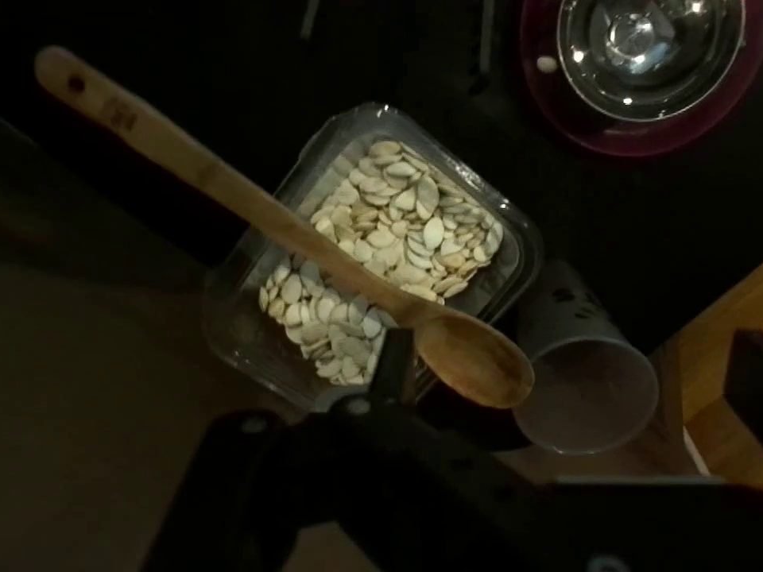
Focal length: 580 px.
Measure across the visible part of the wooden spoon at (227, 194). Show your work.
Actual span ≈ 29.7 cm
Edges: (35, 66), (527, 394)
Span in the image = √((527 - 35)² + (394 - 66)²) = 591 px
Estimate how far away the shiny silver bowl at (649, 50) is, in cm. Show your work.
Actual span ≈ 11.5 cm
Edges: (560, 60), (733, 60)
Span in the image = 733 - 560 = 173 px
Depth = focal length · actual span / span in the image = 580 · 11.5 / 173 = 38.6 cm
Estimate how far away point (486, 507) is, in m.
0.081
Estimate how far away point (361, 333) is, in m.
0.371
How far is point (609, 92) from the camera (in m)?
0.415
